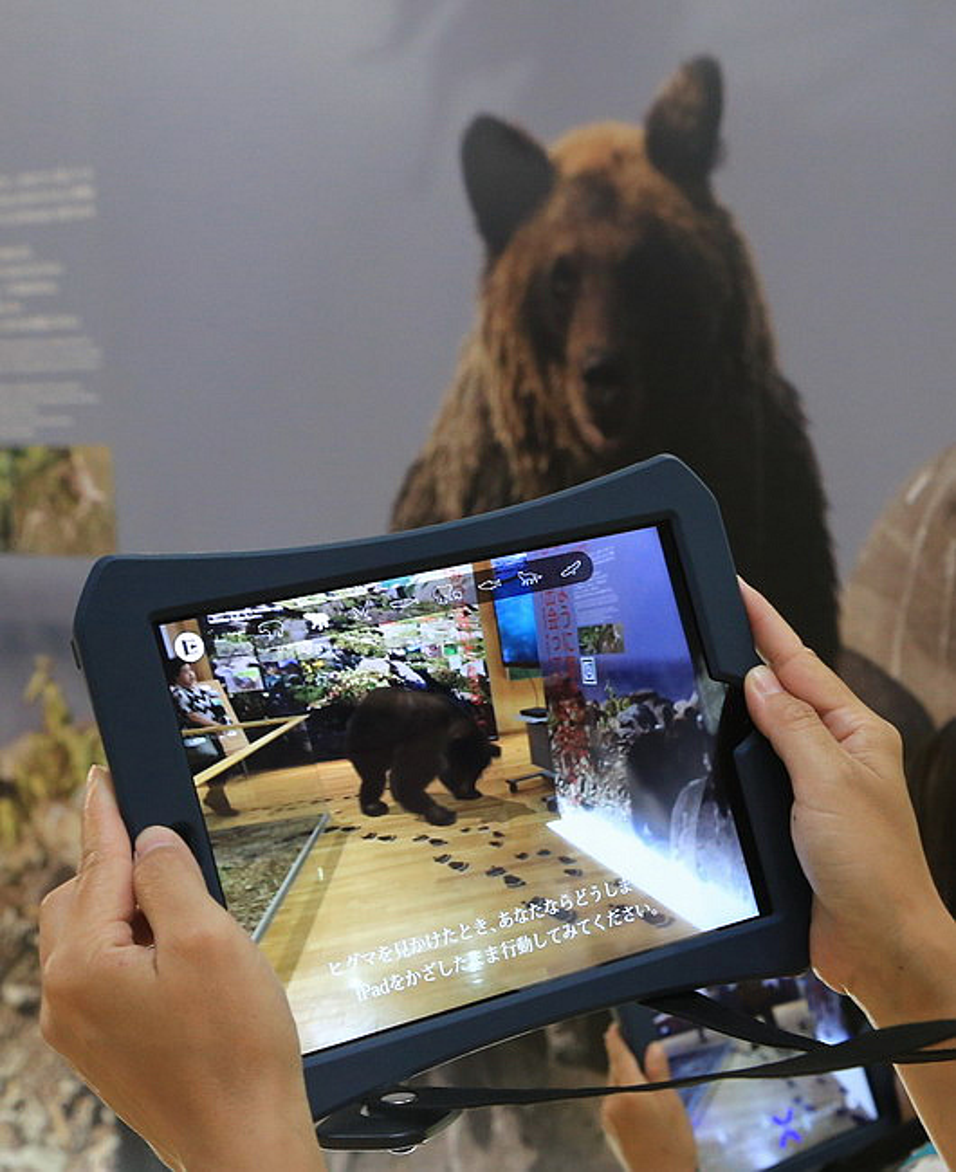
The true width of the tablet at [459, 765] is 260 millimeters.
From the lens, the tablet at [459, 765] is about 623 millimeters away.
